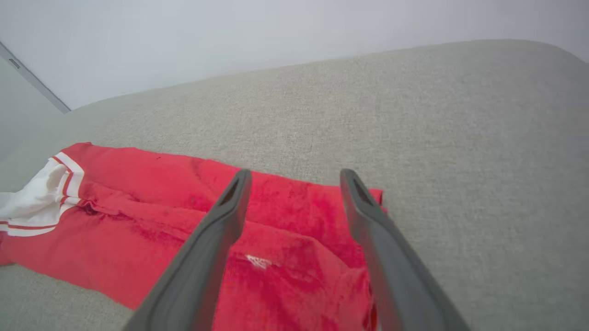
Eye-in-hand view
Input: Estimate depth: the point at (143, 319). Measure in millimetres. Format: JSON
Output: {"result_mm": 50}
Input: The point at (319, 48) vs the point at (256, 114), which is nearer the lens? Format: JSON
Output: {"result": "point at (256, 114)"}
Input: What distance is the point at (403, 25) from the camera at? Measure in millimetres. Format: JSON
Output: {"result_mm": 472}
